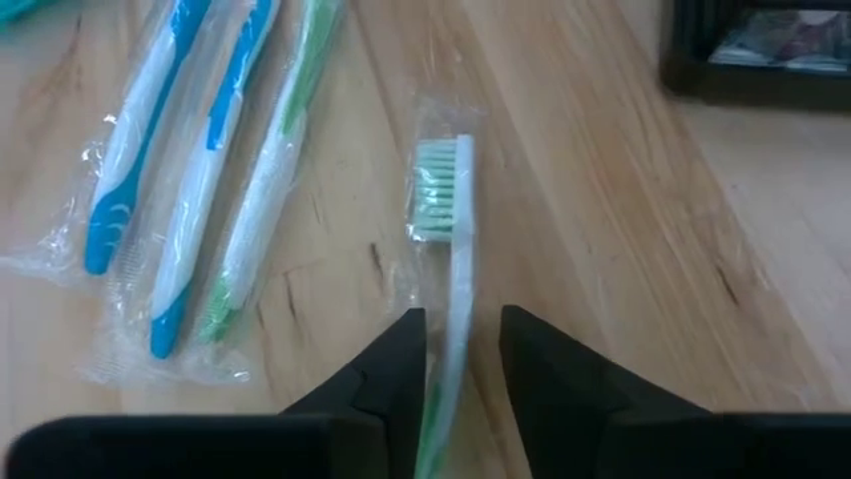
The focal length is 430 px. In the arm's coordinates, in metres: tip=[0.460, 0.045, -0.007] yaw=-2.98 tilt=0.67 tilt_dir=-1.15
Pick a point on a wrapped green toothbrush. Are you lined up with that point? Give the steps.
Wrapped green toothbrush: pixel (446, 233)
Spot straight below the gripper: (468, 319)
Error right in the image: about -0.006 m
Error up in the image: about 0.022 m
Image right, in the arm's axes = (cos(yaw), sin(yaw)) = (cos(-2.98), sin(-2.98)) = (-0.987, -0.161)
Image up, in the arm's axes = (-sin(yaw), cos(yaw)) = (0.161, -0.987)
Move = error right * image right + error up * image up = -0.006 * (-0.987, -0.161) + 0.022 * (0.161, -0.987) = (0.009, -0.021) m
New position = tip + move = (0.460, 0.045) + (0.009, -0.021) = (0.469, 0.024) m
Length of the move = sqrt(0.009^2 + (-0.021)^2) = 0.023 m
Lined up (within 0.02 m)? 0.023 >= 0.02, so no
